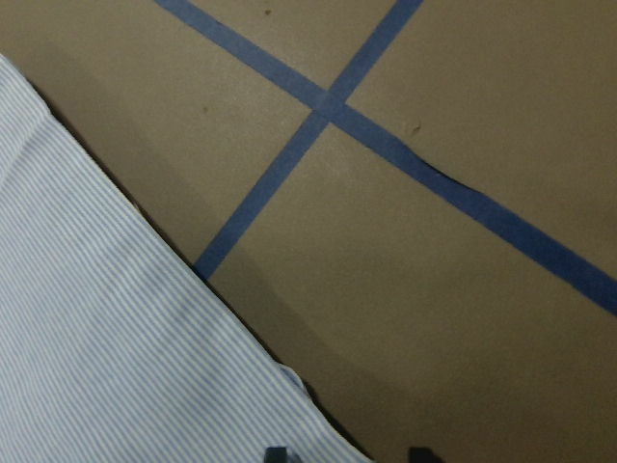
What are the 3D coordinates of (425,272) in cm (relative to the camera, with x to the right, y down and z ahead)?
(4.3, 1.6, 16.4)

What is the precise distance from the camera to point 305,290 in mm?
178

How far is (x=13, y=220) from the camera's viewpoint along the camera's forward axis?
0.766 ft

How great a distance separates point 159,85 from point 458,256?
16.7cm

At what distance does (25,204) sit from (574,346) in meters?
0.253

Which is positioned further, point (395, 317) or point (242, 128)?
point (242, 128)

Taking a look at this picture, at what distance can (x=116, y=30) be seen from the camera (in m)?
0.244

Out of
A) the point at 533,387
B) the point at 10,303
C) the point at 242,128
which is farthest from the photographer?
the point at 10,303

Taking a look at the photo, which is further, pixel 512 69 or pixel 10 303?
pixel 10 303

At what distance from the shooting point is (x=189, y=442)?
177 mm

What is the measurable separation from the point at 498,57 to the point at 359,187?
7.3 centimetres

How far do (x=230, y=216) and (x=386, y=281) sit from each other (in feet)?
0.243

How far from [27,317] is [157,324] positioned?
7.9cm

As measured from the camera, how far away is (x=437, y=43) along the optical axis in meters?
0.181

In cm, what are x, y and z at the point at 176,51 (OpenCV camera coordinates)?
(-6.7, -9.1, 22.6)

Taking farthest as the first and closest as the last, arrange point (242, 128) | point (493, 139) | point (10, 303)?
point (10, 303), point (242, 128), point (493, 139)

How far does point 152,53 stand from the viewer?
0.759ft

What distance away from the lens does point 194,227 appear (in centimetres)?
20.2

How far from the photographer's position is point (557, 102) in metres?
0.161

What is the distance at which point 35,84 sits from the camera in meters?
0.256

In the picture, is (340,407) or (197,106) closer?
(340,407)

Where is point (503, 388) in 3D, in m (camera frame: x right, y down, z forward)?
(0.065, 0.053, 0.149)

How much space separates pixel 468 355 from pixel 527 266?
37 millimetres
